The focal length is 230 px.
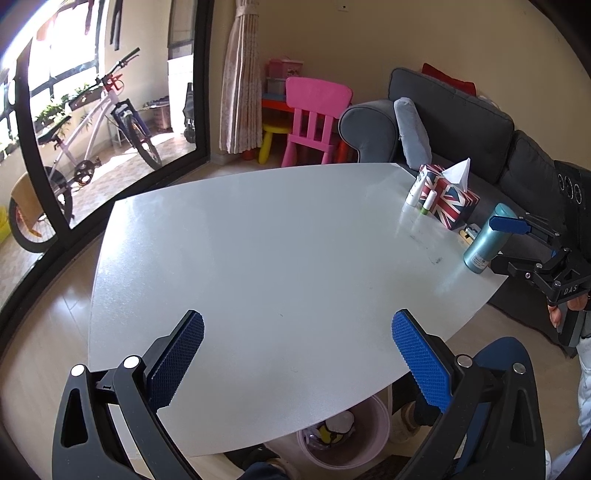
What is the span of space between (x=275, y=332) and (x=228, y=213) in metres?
0.25

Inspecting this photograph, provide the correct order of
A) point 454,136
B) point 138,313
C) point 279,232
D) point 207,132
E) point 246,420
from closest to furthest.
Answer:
point 246,420 → point 138,313 → point 279,232 → point 454,136 → point 207,132

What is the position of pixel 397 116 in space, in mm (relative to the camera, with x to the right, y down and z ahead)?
(345, -468, 642)

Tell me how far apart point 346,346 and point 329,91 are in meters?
1.16

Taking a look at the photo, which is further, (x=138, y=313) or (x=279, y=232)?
(x=279, y=232)

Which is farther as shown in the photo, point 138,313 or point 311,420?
point 138,313

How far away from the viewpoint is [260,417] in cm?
20.1

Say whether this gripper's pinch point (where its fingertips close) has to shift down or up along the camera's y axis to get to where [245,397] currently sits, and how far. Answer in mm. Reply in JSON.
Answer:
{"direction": "down", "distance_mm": 134}

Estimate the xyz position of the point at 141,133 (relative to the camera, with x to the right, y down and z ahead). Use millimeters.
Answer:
(-1082, -801, 1126)

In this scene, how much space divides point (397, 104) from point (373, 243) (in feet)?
1.84

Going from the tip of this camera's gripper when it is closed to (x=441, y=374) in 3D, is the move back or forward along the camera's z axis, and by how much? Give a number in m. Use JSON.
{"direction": "back", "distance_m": 0.069}

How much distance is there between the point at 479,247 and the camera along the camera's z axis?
37.0 centimetres

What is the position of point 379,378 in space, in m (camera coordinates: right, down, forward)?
(0.103, 0.164, 0.245)

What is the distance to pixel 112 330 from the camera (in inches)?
9.08

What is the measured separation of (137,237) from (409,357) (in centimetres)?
45.4

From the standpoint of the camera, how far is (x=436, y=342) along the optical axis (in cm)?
7.8

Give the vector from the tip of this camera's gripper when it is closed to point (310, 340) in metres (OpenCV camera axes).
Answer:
(0.015, 0.081, 0.146)

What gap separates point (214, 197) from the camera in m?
0.46

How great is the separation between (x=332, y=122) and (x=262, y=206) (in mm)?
895

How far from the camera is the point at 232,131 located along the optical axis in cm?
123.4

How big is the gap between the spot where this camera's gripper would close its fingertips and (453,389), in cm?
9.4

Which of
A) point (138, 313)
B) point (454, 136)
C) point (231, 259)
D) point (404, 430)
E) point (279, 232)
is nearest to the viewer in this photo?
point (138, 313)

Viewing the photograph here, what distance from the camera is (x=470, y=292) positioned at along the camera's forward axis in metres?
0.36

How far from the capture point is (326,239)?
1.337 ft

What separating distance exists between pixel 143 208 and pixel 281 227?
1.043ft

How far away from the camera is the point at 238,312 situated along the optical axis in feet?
0.95

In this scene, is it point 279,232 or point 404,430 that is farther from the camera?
point 404,430
